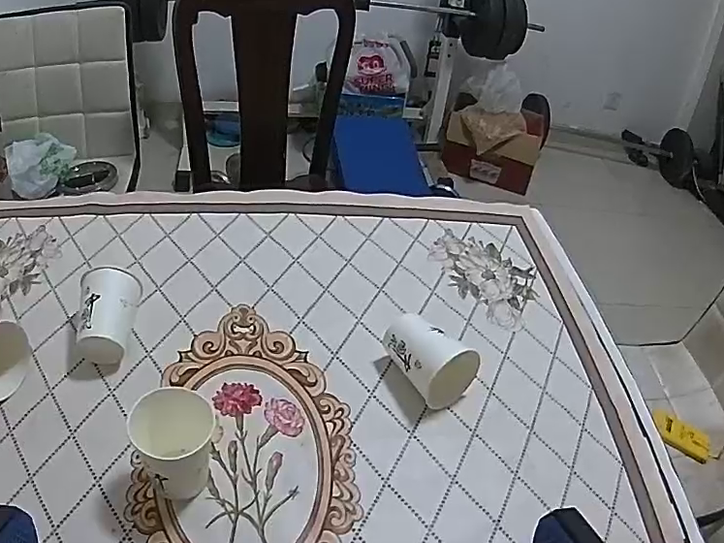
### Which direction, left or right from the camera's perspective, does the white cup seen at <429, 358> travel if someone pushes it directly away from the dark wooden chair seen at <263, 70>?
Right.

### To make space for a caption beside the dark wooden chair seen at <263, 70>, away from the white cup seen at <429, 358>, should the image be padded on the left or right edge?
Left.

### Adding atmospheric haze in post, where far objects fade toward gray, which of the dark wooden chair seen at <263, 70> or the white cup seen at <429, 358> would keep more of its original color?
The white cup.

